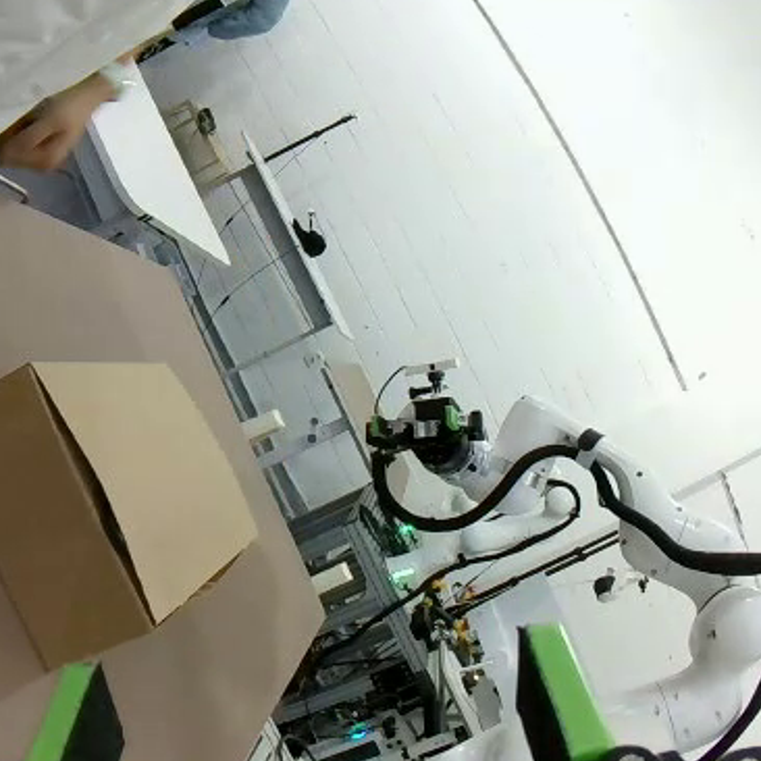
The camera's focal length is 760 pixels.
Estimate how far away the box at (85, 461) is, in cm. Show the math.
Physical size ≈ 17.3 cm
Opposite edges: (37, 364), (163, 617)
Size in pixels = √((163 - 37)² + (617 - 364)²) = 283 px
Depth = focal length · physical size / size in pixels = 760 · 17.3 / 283 = 46.5 cm
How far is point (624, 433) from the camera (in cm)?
406.4
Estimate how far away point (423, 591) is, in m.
2.705
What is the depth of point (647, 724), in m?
0.816
